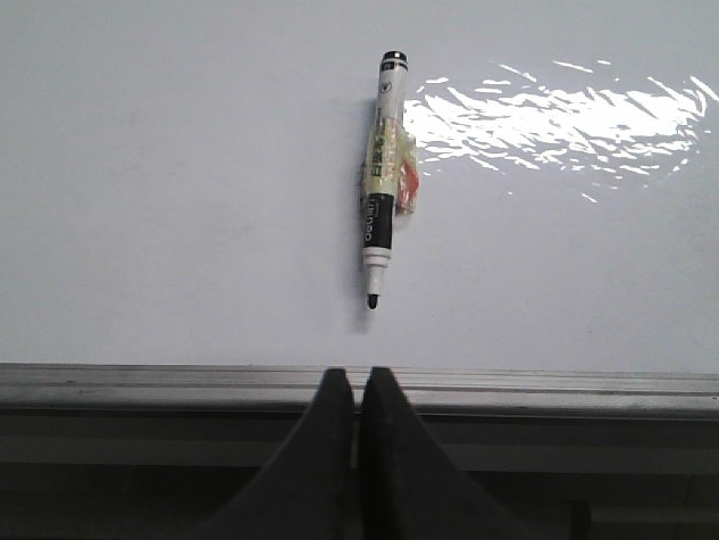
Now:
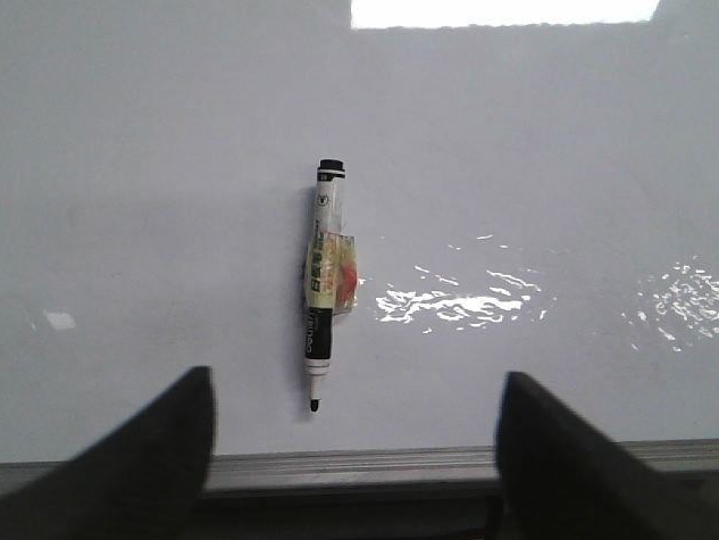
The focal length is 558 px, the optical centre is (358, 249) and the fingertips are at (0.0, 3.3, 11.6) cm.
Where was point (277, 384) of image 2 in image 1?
[331, 291]
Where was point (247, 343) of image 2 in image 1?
[299, 247]
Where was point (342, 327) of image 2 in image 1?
[403, 233]
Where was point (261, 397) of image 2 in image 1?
[313, 303]
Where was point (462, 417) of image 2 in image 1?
[542, 335]
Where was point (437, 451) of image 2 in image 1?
[514, 374]
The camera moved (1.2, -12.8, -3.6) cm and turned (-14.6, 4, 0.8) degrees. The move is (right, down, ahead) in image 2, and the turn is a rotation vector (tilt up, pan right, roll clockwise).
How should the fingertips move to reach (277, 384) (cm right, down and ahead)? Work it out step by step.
Match in image 1: (331, 291)
Lens distortion: small
Corrected for the turn = (331, 291) rotated by (14.6, -4, -0.8) degrees = (291, 148)
Disparity in y = 148 - 384 = -236 px
Pixels from centre = 148 - 249 = -101 px
Depth = (focal length × move down - pixels from centre × move ahead) / disparity = (558 × (-12.8) - (-101) × (-3.6)) / (-236) = (-7142.4 - 363.6) / (-236) = -7506 / (-236) = 31.8 cm
Right of the camera = (x - centre x) × depth / focal length = (277 - 358) × 31.8 / 558 = -4.6 cm
Down from the camera = (y - centre y) × depth / focal length = (384 - 249) × 31.8 / 558 = 7.7 cm
From the fingertips = (right, down, depth) - fingertips = (-4.6, 7.7, 31.8) - (0.0, 3.3, 11.6) = (-4.6, 4.4, 20.2) cm
Between the fingers? no
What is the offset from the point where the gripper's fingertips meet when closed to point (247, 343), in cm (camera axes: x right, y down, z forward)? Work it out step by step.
Match in image 1: (299, 247)
Lens distortion: small
Corrected for the turn = (299, 247) rotated by (14.6, -4, -0.8) degrees = (255, 102)
Disparity in y = 102 - 343 = -241 px
Pixels from centre = 102 - 249 = -147 px
Depth = (focal length × move down - pixels from centre × move ahead) / disparity = (558 × (-12.8) - (-147) × (-3.6)) / (-241) = (-7142.4 - 529.2) / (-241) = -7671.6 / (-241) = 31.8 cm
Right of the camera = (x - centre x) × depth / focal length = (247 - 358) × 31.8 / 558 = -6.3 cm
Down from the camera = (y - centre y) × depth / focal length = (343 - 249) × 31.8 / 558 = 5.4 cm
From the fingertips = (right, down, depth) - fingertips = (-6.3, 5.4, 31.8) - (0.0, 3.3, 11.6) = (-6.3, 2.1, 20.2) cm
Between the fingers? no
